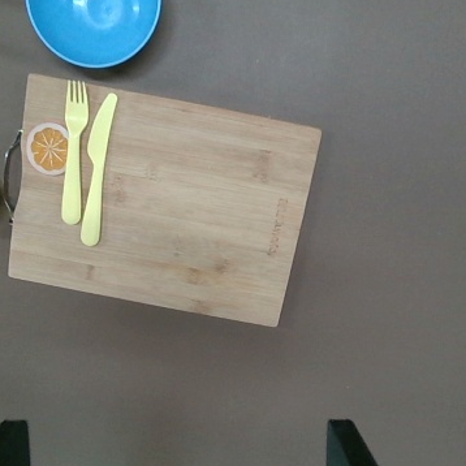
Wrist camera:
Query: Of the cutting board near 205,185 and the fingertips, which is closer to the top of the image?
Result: The cutting board near 205,185.
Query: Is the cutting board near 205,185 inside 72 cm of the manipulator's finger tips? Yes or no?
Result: Yes.
